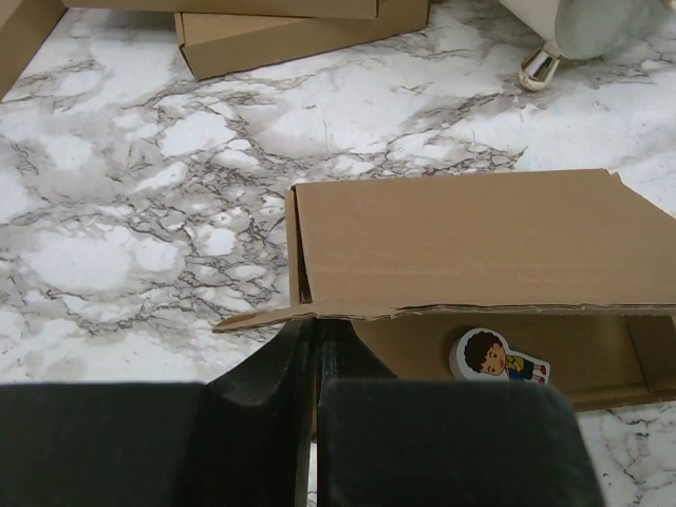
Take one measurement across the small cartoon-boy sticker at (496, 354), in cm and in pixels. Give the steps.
Actual size ~ 4.9 cm
Edge pixels: (451, 352), (531, 357)
Size in pixels = sqrt((531 - 451)**2 + (357 - 352)**2) = 80 px
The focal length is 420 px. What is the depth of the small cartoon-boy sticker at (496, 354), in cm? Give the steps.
Distance from the camera = focal length * actual size / size in pixels = 420 * 4.9 / 80 = 25.7 cm
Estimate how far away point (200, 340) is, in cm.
26.1
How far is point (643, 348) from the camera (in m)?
0.237
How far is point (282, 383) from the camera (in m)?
0.076
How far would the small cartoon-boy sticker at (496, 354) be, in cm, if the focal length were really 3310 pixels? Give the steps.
Distance from the camera = focal length * actual size / size in pixels = 3310 * 4.9 / 80 = 202.7 cm
